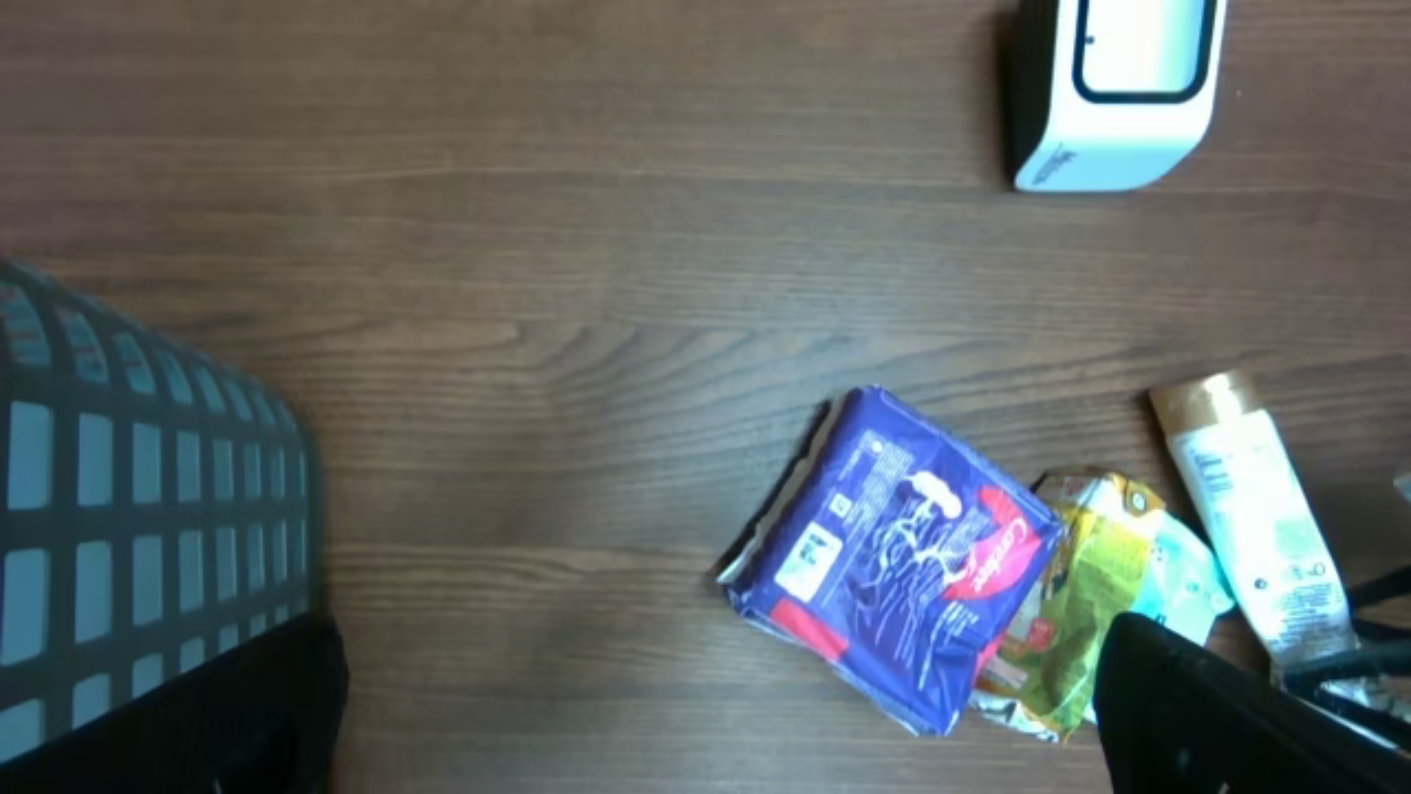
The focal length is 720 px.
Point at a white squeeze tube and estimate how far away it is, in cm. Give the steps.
Pixel: (1222, 433)
Edge pixels: (1199, 383), (1315, 656)
Span in the image = √((1315 − 1199)² + (656 − 383)²) = 297 px
Actual span ≈ 15.0 cm
Distance = focal length × actual span ÷ span in the image = 720 × 15.0 ÷ 297 = 36.4 cm
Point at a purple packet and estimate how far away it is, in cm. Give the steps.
Pixel: (889, 563)
Edge pixels: (829, 661), (970, 450)
Span in the image = √((970 − 829)² + (661 − 450)²) = 254 px
Actual span ≈ 12.2 cm
Distance = focal length × actual span ÷ span in the image = 720 × 12.2 ÷ 254 = 34.6 cm
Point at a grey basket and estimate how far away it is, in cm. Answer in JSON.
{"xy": [159, 466], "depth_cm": 23.1}
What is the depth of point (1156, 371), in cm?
42.2
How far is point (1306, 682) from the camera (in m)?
0.356
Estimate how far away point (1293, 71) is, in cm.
45.0
